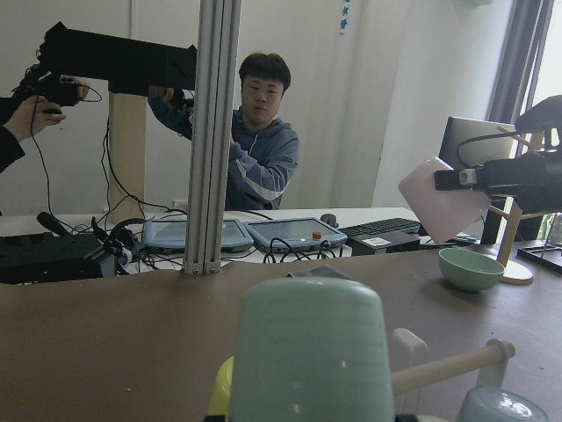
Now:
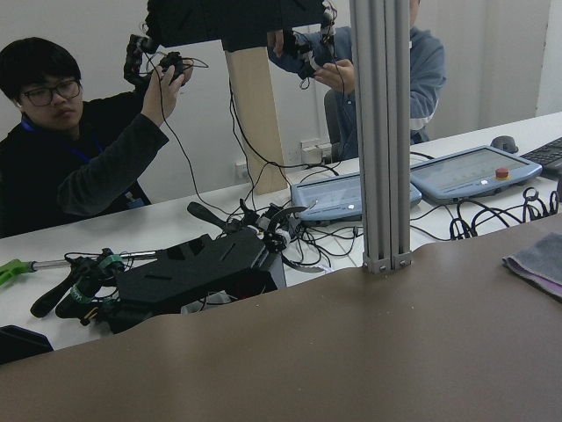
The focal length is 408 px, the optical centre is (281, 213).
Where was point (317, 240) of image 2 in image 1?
[156, 262]
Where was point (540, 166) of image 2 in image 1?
[346, 236]
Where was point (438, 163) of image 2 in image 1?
[274, 223]
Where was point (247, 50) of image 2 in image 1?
[128, 95]
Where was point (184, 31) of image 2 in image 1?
[74, 65]
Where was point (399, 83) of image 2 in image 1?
[222, 129]
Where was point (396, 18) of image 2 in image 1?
[224, 85]
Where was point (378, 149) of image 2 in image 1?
[201, 172]
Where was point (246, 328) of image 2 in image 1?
[65, 298]
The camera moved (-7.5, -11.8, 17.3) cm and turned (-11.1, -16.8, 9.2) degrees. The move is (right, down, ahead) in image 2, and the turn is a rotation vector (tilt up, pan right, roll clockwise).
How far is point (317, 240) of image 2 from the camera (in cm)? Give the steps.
In image 1: (156, 262)
Lens distortion: small
Corrected for the turn = (156, 262) rotated by (11.1, 16.8, -9.2) degrees = (282, 191)
Parallax in y = 191 - 240 = -49 px
Pixels from centre = 191 - 213 = -22 px
Depth = (focal length · move down - pixels from centre · move ahead) / parallax = (408 · (-11.8) - (-22) · 17.3) / (-49) = (-4814.4 - (-380.6)) / (-49) = -4433.8 / (-49) = 90.5 cm
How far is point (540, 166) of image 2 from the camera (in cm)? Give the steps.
In image 1: (346, 236)
Lens distortion: small
Corrected for the turn = (346, 236) rotated by (11.1, 16.8, -9.2) degrees = (477, 132)
Parallax in x = 477 - 540 = -63 px
Pixels from centre = 477 - 281 = 196 px
Depth = (focal length · move right - pixels from centre · move ahead) / parallax = (408 · (-7.5) - 196 · 17.3) / (-63) = (-3060 - 3390.8) / (-63) = -6450.8 / (-63) = 102.4 cm
